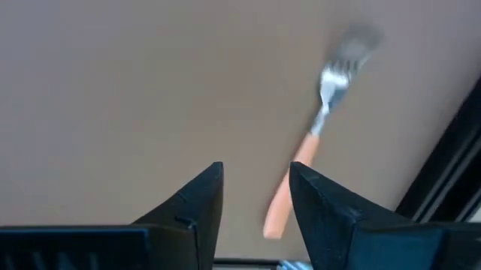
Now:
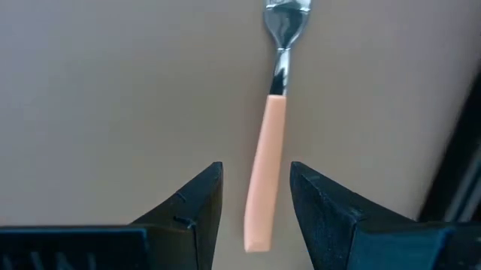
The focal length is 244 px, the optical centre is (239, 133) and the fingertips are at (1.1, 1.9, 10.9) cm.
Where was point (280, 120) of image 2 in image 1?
[312, 150]
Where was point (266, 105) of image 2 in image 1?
[303, 141]
